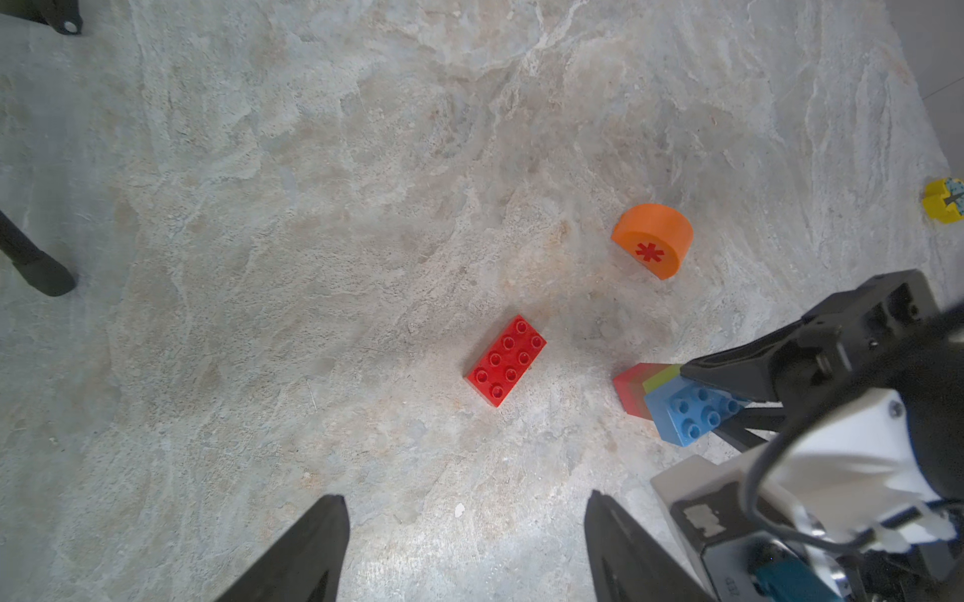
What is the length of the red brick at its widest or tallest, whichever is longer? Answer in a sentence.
I'd say 0.062 metres.
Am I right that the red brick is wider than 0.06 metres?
No
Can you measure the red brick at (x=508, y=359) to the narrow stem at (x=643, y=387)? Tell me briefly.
Around 0.099 metres.
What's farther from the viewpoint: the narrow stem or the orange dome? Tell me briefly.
Looks like the orange dome.
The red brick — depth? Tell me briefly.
Close to 0.254 metres.
